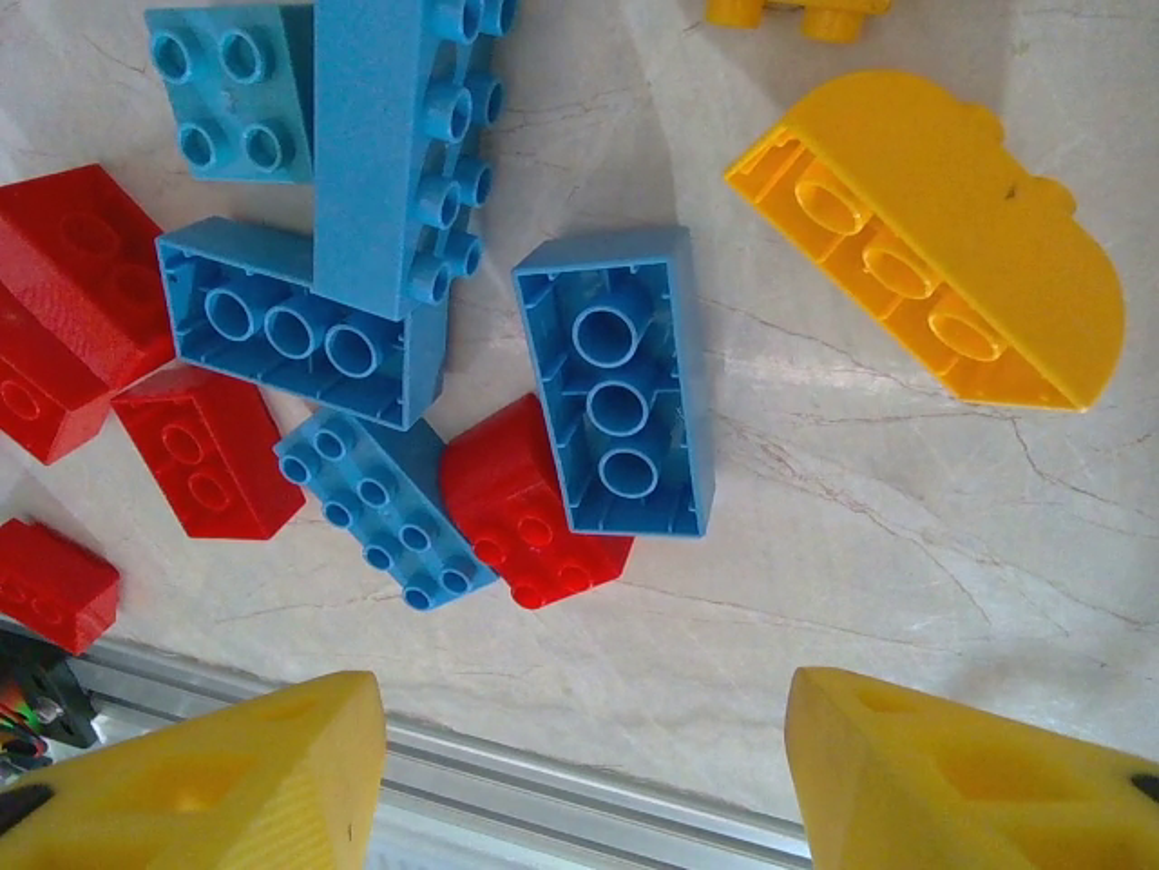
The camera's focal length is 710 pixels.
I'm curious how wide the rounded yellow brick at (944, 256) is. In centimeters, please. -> 3.6 cm
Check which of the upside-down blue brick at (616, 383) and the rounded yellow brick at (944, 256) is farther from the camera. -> the upside-down blue brick
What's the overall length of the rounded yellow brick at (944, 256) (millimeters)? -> 62 mm
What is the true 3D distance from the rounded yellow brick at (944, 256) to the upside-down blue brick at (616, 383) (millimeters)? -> 63 mm
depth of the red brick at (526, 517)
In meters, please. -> 0.169 m
